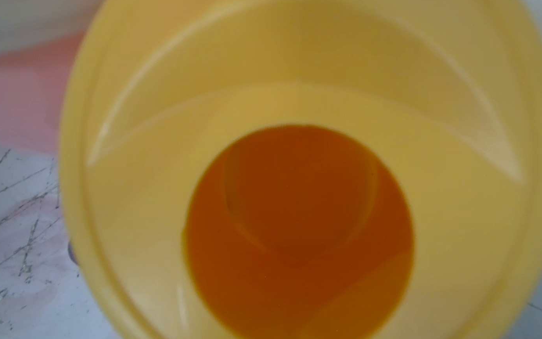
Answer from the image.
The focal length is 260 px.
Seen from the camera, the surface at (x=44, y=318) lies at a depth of 176 millimeters.
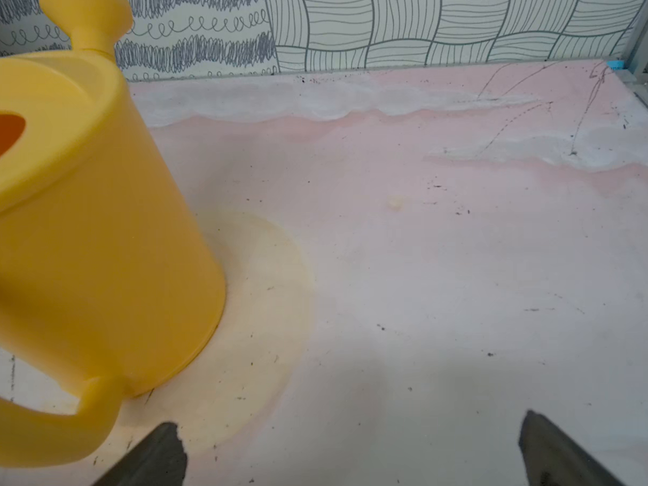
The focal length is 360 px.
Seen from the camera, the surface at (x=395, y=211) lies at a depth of 244 millimeters.
